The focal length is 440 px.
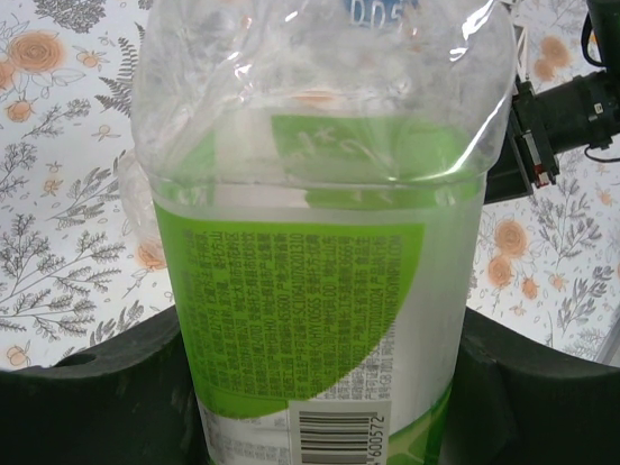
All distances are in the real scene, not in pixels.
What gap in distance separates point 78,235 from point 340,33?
34.6 cm

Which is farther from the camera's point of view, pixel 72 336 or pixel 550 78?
pixel 550 78

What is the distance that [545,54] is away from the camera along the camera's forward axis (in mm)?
555

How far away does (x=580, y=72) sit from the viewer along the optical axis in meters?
0.565

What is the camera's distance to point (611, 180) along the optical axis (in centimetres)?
52.6

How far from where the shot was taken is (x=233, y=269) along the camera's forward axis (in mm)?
65

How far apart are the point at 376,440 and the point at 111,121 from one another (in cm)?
38.0

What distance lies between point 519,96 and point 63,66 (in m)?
0.390

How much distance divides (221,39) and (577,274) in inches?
20.37

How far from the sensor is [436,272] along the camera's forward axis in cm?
6.5

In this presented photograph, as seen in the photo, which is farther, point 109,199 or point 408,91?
point 109,199

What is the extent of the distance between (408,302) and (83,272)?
0.340 m

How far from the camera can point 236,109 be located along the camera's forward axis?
0.200ft

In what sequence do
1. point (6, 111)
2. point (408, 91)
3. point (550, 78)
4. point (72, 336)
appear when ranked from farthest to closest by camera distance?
point (550, 78), point (6, 111), point (72, 336), point (408, 91)

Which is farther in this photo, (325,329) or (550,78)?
(550,78)

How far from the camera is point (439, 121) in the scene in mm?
60

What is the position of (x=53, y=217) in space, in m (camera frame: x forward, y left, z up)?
(0.350, 0.203, 0.012)

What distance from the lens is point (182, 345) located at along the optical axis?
0.293 ft

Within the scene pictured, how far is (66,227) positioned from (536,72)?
552 mm

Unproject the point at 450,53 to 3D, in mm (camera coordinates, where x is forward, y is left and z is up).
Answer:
(63, -21, 26)

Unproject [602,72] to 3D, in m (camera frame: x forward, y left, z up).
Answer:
(0.338, -0.232, 0.127)

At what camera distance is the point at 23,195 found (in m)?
0.348

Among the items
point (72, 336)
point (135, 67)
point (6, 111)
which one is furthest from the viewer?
point (135, 67)
